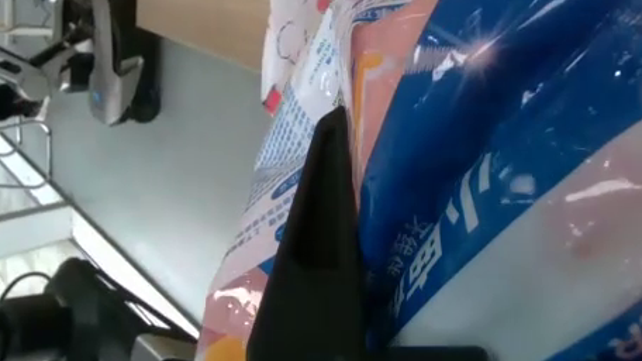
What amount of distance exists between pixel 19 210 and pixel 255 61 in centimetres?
253.2

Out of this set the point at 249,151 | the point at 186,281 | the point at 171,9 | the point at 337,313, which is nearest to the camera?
the point at 337,313

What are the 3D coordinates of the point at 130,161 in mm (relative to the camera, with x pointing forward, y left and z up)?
(2152, 883, 90)

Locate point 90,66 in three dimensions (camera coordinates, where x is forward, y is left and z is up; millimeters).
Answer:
(1756, 882, 436)

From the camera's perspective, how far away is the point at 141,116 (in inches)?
73.72

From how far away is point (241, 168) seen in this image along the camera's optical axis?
165.1 cm

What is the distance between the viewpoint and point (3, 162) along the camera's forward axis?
290.2 cm

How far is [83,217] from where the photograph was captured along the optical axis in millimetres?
2584

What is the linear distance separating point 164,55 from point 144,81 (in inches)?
5.47

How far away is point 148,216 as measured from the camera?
2117mm

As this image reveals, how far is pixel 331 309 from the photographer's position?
7.0cm

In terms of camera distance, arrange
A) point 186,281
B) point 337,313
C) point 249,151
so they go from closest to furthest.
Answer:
point 337,313 → point 249,151 → point 186,281

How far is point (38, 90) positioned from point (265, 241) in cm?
189.9

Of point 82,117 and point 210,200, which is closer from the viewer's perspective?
point 210,200

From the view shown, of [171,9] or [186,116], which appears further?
[186,116]

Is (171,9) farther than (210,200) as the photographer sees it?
No

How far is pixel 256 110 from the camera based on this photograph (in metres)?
1.554

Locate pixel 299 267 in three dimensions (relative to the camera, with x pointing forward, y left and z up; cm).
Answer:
(7.5, 0.3, -1.4)

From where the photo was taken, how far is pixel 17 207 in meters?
2.625

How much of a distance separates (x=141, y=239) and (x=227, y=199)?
27.93 inches

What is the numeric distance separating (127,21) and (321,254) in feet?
5.916

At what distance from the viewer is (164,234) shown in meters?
2.062

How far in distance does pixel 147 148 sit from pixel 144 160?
63 millimetres
